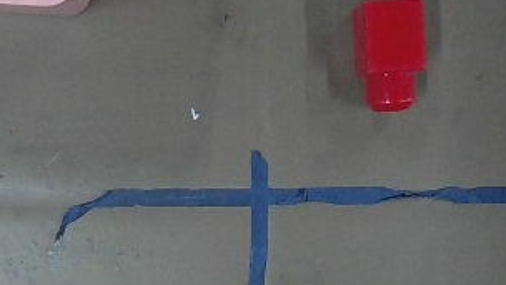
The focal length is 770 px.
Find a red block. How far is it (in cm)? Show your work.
Location: (388, 25)
Edges: (357, 56), (425, 53)
Span in the image = sqrt((425 - 357)**2 + (56 - 53)**2) = 68 px
Physical span ~ 3.6 cm
Depth = focal length * physical span / span in the image = 770 * 3.6 / 68 = 40.8 cm
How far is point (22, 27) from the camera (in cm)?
42.8
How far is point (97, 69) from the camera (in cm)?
43.2
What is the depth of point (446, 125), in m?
0.444
